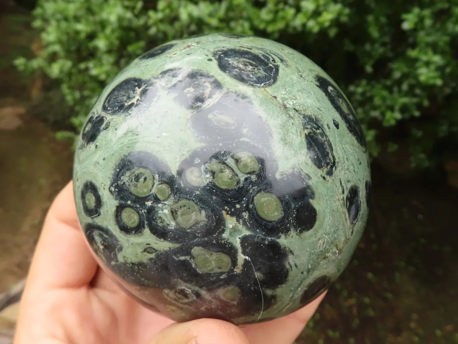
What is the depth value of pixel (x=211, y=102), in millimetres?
184 millimetres
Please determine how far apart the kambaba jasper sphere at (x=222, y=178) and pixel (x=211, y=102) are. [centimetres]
2.4 centimetres
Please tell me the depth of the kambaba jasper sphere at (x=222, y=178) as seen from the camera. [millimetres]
178 millimetres
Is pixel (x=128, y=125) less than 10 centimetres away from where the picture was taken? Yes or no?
no
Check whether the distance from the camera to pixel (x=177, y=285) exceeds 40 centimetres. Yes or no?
no
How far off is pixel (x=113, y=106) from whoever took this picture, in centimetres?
19.6 centimetres
